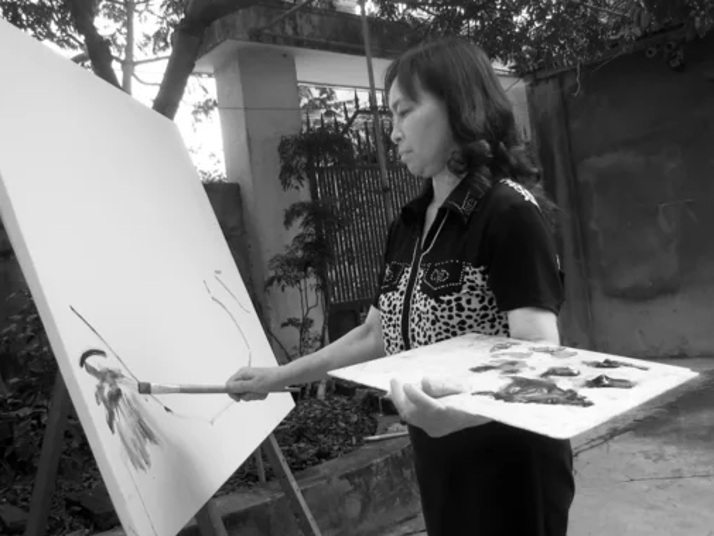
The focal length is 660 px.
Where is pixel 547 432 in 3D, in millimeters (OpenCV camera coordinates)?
(193, 165, 668)

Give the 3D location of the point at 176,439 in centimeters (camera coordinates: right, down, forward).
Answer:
(-30, 28, 110)

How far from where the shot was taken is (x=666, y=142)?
4883 millimetres

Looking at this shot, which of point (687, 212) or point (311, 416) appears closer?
point (311, 416)

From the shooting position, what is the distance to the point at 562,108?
17.6 ft

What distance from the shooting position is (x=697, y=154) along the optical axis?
4747 millimetres

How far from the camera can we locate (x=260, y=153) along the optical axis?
14.0 ft

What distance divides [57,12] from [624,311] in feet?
14.5

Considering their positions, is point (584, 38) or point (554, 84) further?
point (554, 84)

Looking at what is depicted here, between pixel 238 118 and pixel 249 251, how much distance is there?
875 millimetres

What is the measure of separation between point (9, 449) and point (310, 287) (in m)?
2.39

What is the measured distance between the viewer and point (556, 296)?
93cm

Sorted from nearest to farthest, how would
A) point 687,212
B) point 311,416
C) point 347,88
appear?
point 311,416 < point 687,212 < point 347,88

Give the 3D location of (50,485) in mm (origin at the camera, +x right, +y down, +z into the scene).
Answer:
(-508, 361, 1103)

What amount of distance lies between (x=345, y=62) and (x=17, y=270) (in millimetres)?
2842

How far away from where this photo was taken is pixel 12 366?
10.5 feet

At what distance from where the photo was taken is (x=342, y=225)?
421cm

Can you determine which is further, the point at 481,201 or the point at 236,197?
the point at 236,197

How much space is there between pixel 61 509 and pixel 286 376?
4.88 ft

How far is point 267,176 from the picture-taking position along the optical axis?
428cm

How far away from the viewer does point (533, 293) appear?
2.97 feet

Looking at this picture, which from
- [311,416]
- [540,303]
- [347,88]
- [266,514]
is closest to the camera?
[540,303]

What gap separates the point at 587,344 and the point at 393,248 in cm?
461
